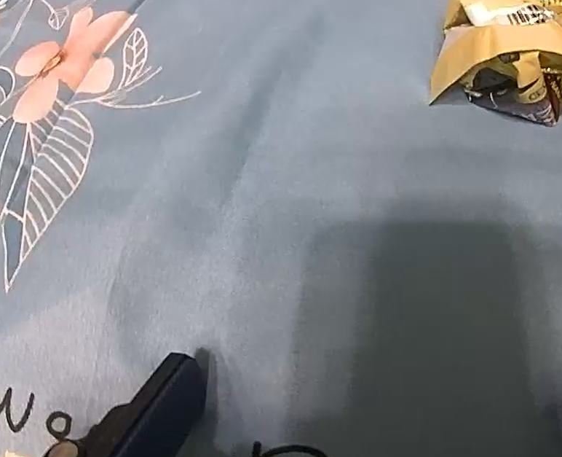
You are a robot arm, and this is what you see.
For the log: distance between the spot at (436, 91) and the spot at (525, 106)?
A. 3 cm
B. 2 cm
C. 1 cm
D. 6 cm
A
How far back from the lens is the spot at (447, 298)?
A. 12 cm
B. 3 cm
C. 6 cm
A
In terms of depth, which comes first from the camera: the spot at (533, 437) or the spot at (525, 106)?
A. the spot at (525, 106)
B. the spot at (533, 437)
B
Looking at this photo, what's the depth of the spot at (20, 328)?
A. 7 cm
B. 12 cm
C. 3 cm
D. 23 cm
B
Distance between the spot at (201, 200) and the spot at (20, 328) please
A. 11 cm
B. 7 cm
B
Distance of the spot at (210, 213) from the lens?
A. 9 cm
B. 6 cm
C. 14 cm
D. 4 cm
C
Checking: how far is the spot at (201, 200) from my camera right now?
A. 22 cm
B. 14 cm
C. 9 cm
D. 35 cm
B
